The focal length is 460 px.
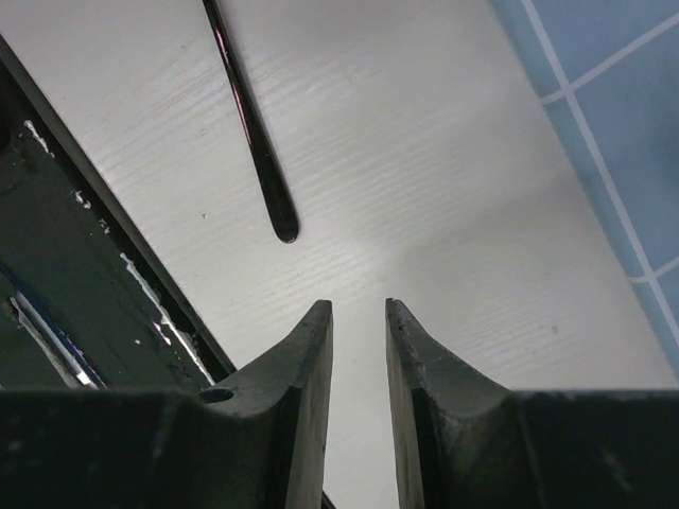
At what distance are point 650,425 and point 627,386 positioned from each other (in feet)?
0.70

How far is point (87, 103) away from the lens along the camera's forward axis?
0.20 m

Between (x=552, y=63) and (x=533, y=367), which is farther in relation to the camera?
(x=533, y=367)

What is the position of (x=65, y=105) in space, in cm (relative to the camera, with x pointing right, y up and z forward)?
(-11.8, 6.4, 20.3)

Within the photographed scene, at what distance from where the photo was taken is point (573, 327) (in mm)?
199

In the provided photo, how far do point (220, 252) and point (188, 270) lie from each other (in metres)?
0.02

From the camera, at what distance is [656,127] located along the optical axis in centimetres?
16.0

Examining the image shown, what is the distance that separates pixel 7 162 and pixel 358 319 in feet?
0.57

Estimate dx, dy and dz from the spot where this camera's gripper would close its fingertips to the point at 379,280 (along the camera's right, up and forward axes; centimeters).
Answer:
(1.2, 0.6, 5.7)

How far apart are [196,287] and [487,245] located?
137mm

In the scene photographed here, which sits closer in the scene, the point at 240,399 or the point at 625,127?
the point at 240,399

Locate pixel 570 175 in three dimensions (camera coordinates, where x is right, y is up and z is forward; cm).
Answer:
(9.1, 3.1, 17.5)

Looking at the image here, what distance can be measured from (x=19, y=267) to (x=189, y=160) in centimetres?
10.7

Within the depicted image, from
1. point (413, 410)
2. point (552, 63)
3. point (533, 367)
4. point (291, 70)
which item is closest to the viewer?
point (413, 410)

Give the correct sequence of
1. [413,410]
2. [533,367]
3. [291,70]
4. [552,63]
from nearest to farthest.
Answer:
[413,410]
[552,63]
[291,70]
[533,367]

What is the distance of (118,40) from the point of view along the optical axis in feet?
0.62

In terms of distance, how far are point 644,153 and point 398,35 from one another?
0.10 m

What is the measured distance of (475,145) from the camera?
179 mm

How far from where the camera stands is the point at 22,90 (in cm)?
20.2

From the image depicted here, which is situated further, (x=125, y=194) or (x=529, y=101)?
(x=125, y=194)

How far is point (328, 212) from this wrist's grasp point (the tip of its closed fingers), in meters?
0.06

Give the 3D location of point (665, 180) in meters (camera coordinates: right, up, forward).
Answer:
(0.123, 0.028, 0.165)

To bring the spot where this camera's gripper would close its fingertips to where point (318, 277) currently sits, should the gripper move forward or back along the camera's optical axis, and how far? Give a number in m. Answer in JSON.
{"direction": "forward", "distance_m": 0.062}

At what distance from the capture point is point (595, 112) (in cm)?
16.0

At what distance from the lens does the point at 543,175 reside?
0.18m

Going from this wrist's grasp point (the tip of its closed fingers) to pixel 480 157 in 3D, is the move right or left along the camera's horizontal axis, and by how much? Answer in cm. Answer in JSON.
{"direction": "right", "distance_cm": 5.0}

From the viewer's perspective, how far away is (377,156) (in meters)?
0.19
